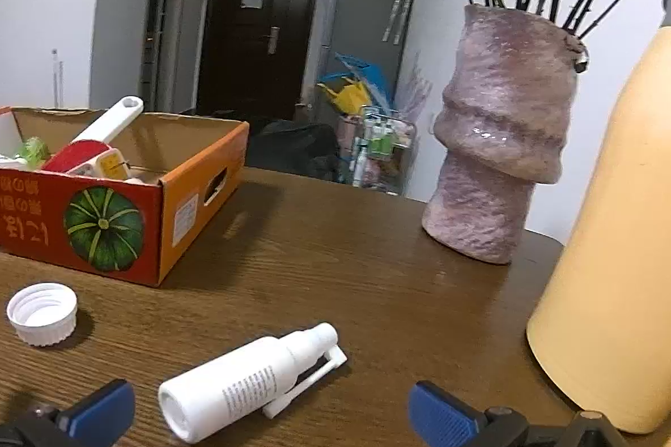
**Question:** Would a robot be mistaken if it reported that the white cap @ (41, 306) appears right of the cream thermos in the camera image?
**Answer:** yes

**Question:** If the arm drove the camera straight at either of the cream thermos or the pink vase at the same speed, which would leave more time to stop before impact?
**Answer:** the pink vase

**Question:** Moving straight from the camera at a steady speed, which of the white spray bottle @ (250, 380) or the pink vase would be reached sooner?
**Answer:** the white spray bottle

**Question:** Suppose a toy car drives from the white cap @ (41, 306) straight to the photo's right side. Does it have to cross the middle of the photo?
**Answer:** yes

**Question:** Looking at a see-through print of this image from behind, is the white spray bottle @ (250, 380) to the left or right of the pink vase?
**Answer:** right

**Question:** Sliding the pink vase straight sideways out of the frame, which way is the shorter trip, left or right?
**Answer:** right

